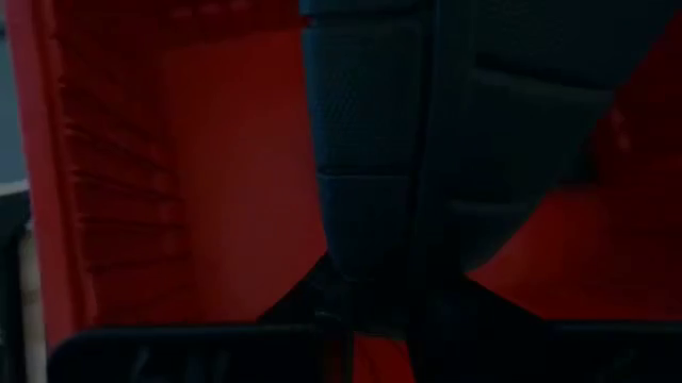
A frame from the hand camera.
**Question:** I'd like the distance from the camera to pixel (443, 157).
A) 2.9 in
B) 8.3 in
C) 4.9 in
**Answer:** A)

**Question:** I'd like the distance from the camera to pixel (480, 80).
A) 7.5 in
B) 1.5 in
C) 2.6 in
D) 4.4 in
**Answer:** C)

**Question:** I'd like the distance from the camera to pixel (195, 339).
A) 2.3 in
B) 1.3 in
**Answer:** B)

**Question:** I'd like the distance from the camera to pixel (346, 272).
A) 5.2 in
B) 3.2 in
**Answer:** B)

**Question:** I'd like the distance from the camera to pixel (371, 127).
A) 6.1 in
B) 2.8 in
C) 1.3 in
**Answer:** B)

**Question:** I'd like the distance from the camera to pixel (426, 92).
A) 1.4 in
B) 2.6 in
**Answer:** B)

